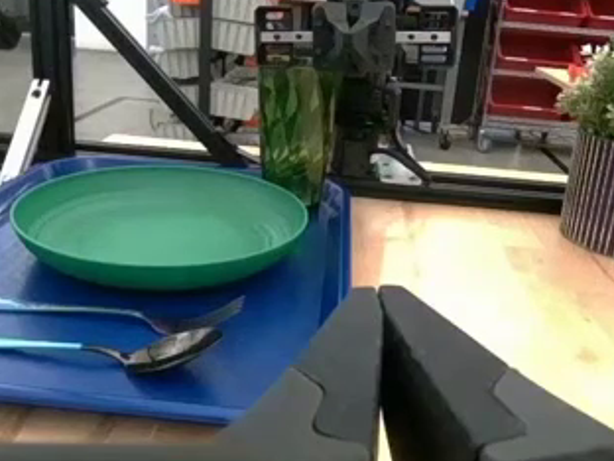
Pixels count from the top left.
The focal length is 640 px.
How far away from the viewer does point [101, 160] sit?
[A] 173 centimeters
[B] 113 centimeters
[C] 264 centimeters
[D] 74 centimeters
[D]
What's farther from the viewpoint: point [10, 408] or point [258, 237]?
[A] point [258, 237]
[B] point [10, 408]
[A]
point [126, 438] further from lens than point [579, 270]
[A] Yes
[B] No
[B]
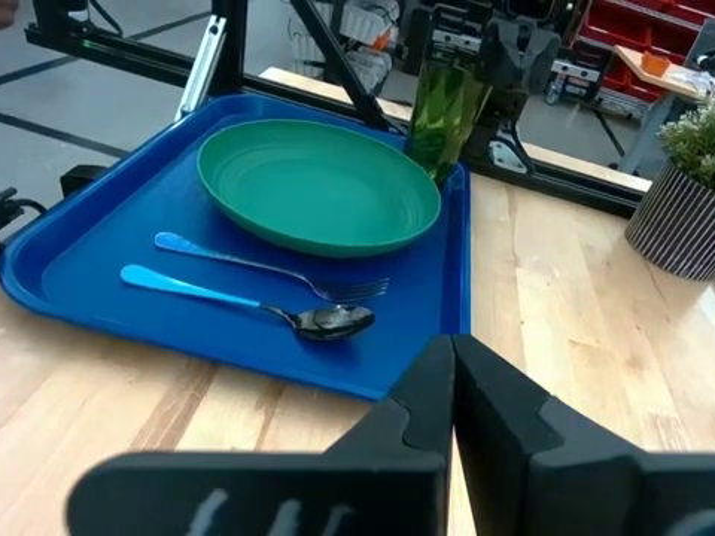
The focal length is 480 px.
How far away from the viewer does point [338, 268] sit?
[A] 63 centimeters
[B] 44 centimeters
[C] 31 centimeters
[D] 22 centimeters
[B]
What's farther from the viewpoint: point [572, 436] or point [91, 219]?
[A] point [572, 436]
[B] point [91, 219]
[B]
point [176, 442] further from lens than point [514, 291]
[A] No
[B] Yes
[A]
